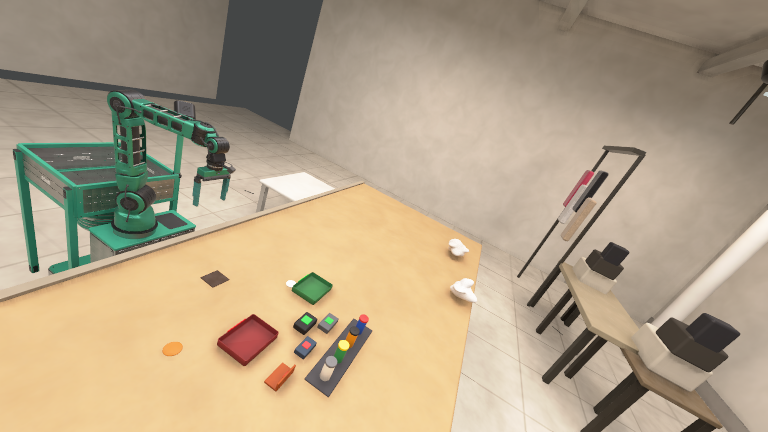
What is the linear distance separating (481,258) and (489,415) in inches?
114.70

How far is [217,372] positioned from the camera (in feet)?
3.352

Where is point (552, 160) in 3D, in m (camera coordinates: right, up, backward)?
(2.936, 0.967, -4.924)

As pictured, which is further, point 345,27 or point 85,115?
point 345,27

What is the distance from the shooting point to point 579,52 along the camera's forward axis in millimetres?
4434

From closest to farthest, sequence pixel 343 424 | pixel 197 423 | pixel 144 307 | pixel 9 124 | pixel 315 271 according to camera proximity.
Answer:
pixel 197 423 < pixel 343 424 < pixel 144 307 < pixel 315 271 < pixel 9 124

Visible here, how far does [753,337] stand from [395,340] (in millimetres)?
4886

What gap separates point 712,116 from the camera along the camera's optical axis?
406.3cm

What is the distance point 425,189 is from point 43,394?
18.072ft

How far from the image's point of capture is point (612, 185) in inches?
184.88

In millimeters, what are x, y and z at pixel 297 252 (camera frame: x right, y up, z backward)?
(-554, -234, -1809)

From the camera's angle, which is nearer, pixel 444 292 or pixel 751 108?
pixel 444 292

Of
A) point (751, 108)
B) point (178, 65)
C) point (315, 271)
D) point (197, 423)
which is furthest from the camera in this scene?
point (178, 65)

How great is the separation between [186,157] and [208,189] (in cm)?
97.7

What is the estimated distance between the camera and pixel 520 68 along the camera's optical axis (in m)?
4.769

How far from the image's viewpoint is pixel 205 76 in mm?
7095

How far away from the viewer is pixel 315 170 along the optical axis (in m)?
5.627

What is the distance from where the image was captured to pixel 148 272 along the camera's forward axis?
1.276 m

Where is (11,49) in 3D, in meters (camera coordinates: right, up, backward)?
(-5.720, 2.557, -4.339)

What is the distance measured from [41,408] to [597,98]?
6191mm

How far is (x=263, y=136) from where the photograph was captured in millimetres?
6302

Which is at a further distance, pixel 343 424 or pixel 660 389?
pixel 660 389

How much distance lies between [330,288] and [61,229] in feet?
7.742
